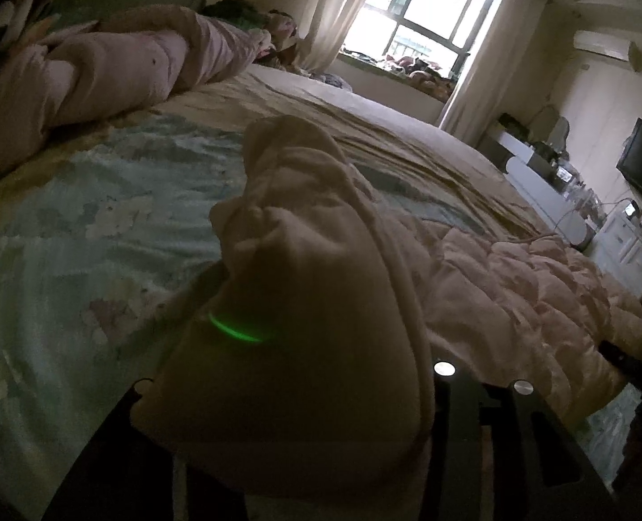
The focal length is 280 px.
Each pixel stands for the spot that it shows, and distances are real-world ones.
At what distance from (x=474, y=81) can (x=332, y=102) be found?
1996mm

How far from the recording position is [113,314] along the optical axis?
17.8cm

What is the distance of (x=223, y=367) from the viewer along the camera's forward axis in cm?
6.6

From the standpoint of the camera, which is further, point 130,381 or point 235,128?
point 235,128

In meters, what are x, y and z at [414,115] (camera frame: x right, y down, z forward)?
(0.923, -1.447, 2.370)

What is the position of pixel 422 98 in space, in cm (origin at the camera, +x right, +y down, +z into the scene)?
(98.8, -159.4, 224.7)

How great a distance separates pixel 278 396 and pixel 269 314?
0.022 meters

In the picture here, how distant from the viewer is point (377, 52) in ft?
7.822

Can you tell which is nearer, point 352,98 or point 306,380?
point 306,380

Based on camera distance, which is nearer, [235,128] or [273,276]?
[273,276]

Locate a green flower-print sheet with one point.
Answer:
(86, 244)

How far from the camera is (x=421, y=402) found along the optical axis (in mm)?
65

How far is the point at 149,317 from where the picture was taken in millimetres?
191

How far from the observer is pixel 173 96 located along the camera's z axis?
58.9 centimetres

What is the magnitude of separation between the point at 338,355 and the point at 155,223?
0.289 metres

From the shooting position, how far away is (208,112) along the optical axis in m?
0.548

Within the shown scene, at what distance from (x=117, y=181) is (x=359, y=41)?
10.493 ft

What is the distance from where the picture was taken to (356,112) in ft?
3.170
